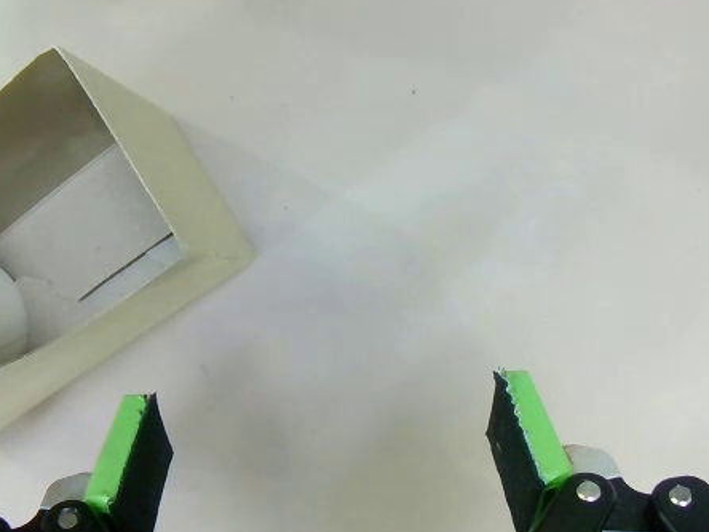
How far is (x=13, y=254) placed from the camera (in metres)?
0.26

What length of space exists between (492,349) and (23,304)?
22.4 centimetres

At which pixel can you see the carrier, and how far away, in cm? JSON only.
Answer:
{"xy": [48, 270], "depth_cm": 25.4}

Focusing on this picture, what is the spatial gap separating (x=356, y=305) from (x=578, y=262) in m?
0.10

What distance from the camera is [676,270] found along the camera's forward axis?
231 mm

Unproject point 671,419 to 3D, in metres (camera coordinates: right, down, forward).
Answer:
(0.144, 0.070, 0.229)

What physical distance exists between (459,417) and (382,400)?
0.110 ft

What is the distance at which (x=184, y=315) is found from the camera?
248 mm

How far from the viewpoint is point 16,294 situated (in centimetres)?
25.4

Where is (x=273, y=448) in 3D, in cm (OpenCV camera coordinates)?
(-3.5, 8.0, 24.3)

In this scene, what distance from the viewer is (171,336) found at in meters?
0.25

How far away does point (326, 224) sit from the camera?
24.5 centimetres

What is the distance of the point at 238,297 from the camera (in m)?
0.25

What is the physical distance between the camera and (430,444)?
0.781 ft

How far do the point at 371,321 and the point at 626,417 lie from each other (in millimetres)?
122
